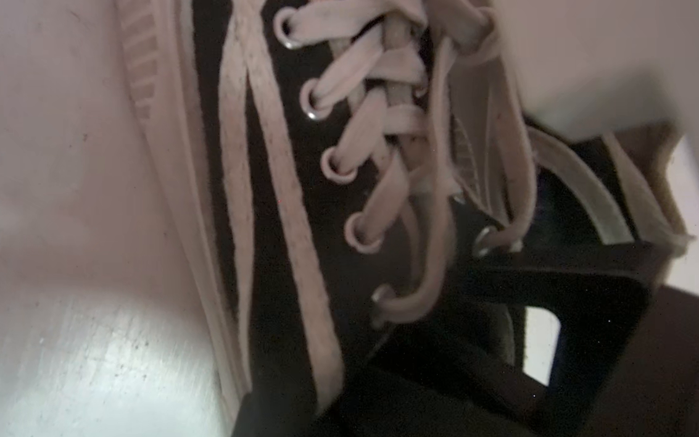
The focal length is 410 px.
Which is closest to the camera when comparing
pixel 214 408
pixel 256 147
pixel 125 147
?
pixel 256 147

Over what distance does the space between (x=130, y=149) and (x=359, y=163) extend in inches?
2.59

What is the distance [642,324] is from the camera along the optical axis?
9.9 centimetres

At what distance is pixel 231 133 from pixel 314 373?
0.049m

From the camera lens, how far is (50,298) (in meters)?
0.100

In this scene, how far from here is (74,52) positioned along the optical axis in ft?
0.302

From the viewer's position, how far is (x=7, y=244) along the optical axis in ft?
0.297

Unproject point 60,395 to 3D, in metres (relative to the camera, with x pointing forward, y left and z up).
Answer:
(0.107, 0.082, -0.048)

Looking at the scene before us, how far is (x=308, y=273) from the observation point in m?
0.087

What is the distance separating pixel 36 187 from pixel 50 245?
1.5 cm

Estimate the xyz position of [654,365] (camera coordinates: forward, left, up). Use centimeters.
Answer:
(9.0, -5.3, -2.4)

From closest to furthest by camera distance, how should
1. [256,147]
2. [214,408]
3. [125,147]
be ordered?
1. [256,147]
2. [125,147]
3. [214,408]

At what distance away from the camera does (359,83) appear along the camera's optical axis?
0.302 ft

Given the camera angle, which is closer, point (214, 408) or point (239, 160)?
point (239, 160)

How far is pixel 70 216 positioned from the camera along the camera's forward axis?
0.327 ft

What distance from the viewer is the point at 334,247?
0.091 meters

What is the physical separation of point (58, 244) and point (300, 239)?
69 mm

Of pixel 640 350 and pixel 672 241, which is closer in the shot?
pixel 640 350

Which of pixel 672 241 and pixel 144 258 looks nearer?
pixel 144 258

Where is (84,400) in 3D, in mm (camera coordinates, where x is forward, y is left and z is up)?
(112, 78, -50)

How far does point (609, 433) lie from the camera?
78mm

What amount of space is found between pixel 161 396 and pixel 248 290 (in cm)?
7.0

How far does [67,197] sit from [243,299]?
58mm
